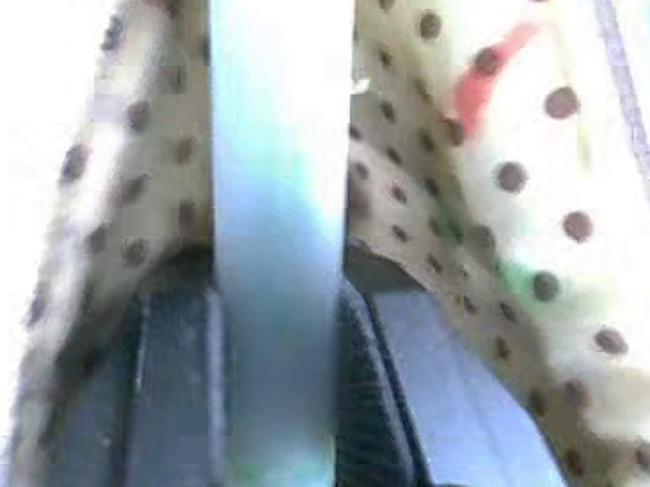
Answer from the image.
| depth separation the light green marker @ (x=279, y=137) to the spot at pixel (x=448, y=258) | 20 mm |
| the light green marker @ (x=279, y=137) to the spot at pixel (x=256, y=82) dist | 6 mm |
| distance camera to the spot at pixel (x=256, y=82) | 73 mm |
| camera range to the spot at pixel (x=482, y=63) | 80 mm |
